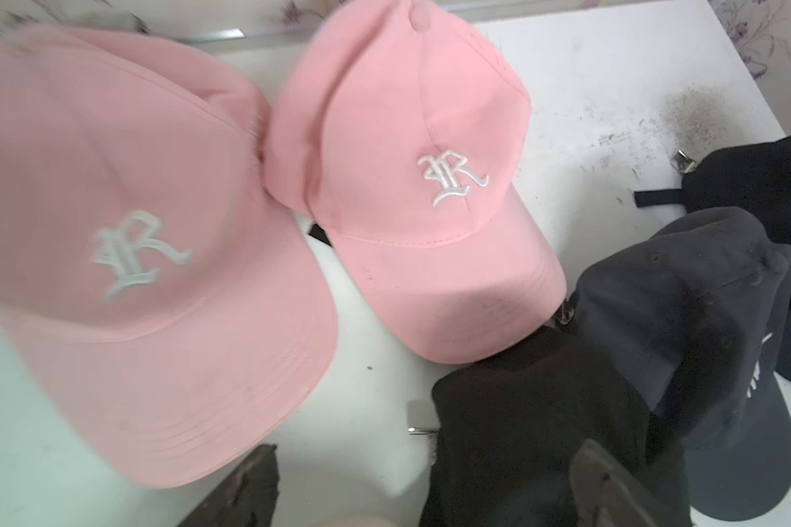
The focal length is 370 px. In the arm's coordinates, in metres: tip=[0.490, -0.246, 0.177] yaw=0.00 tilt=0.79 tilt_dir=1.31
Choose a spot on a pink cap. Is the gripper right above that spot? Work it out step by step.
Pink cap: at (94, 213)
Spot straight below the gripper: (363, 403)
Error right in the picture ≈ -0.156 m
Error up in the picture ≈ 0.099 m
Picture right, in the arm's axes = (cos(yaw), sin(yaw)) = (cos(0.00), sin(0.00)) = (1.000, 0.000)
Picture up, in the arm's axes = (-sin(yaw), cos(yaw)) = (0.000, 1.000)
Move = error right · picture right + error up · picture up = -0.156 · (1.000, 0.000) + 0.099 · (0.000, 1.000) = (-0.156, 0.099) m
New position = tip + move = (0.490, -0.246) + (-0.156, 0.099) = (0.334, -0.147) m
Distance to move = √((-0.156)² + 0.099²) = 0.185 m
Lined up (within 0.02 m)? 0.185 ≥ 0.02, so no
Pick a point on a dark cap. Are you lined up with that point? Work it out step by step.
Dark cap: at (679, 306)
Spot straight below the gripper: (363, 403)
Error right in the picture ≈ 0.197 m
Error up in the picture ≈ 0.059 m
Picture right, in the arm's axes = (cos(yaw), sin(yaw)) = (cos(0.00), sin(0.00)) = (1.000, 0.000)
Picture up, in the arm's axes = (-sin(yaw), cos(yaw)) = (0.000, 1.000)
Move = error right · picture right + error up · picture up = 0.197 · (1.000, 0.000) + 0.059 · (0.000, 1.000) = (0.197, 0.059) m
New position = tip + move = (0.490, -0.246) + (0.197, 0.059) = (0.687, -0.187) m
Distance to move = √(0.197² + 0.059²) = 0.206 m
Lined up (within 0.02 m)? 0.206 ≥ 0.02, so no
